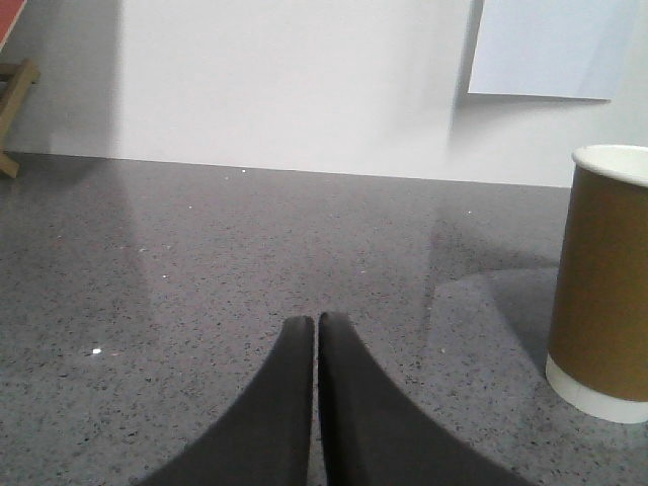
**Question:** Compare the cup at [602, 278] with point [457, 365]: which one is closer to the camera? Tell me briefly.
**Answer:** Pretty sure it's the cup at [602, 278].

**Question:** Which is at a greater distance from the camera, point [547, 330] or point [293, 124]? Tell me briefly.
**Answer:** Looks like point [293, 124].

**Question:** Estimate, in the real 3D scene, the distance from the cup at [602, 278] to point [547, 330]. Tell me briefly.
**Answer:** Best guess: 9.4 cm.

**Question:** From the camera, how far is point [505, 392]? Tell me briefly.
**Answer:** It's roughly 27.5 cm from the lens.

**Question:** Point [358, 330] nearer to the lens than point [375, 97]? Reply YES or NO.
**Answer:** YES

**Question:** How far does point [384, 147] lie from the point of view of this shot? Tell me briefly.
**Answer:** I'd say 64.4 cm.

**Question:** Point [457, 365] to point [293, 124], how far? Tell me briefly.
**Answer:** Around 42.2 cm, point to point.

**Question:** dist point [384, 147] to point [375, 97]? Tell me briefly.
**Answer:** ~6.4 cm

